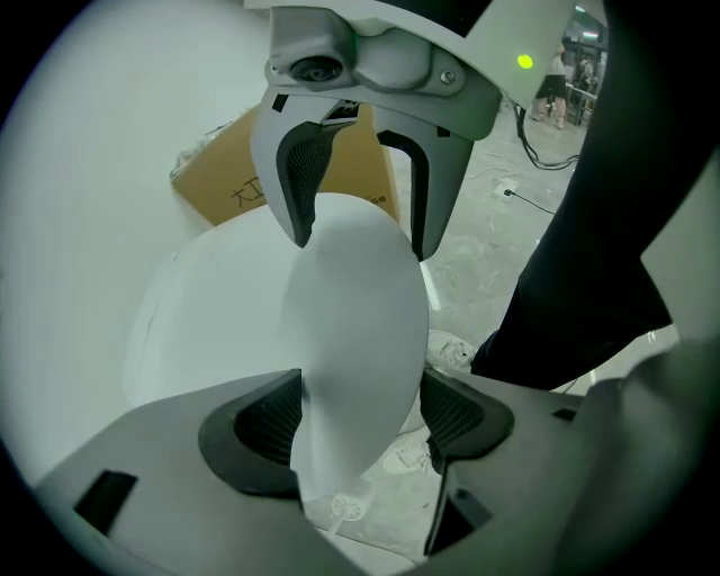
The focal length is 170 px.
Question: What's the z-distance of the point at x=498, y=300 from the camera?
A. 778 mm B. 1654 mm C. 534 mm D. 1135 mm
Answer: C.

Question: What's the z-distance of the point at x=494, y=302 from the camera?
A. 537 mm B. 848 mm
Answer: A.

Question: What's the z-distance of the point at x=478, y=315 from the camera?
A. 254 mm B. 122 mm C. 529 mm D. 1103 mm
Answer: C.

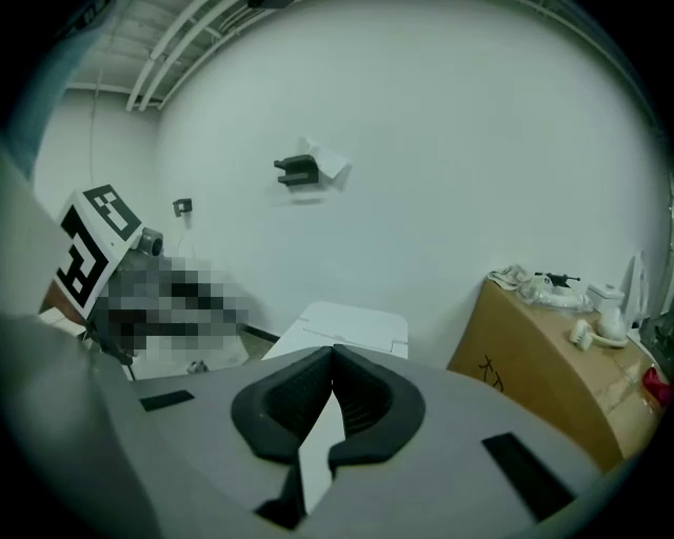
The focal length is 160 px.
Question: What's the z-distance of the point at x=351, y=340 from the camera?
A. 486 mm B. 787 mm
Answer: A.

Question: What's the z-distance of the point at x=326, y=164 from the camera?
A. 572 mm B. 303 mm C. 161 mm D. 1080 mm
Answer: A.

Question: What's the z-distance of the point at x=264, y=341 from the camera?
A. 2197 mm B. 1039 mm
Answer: B.

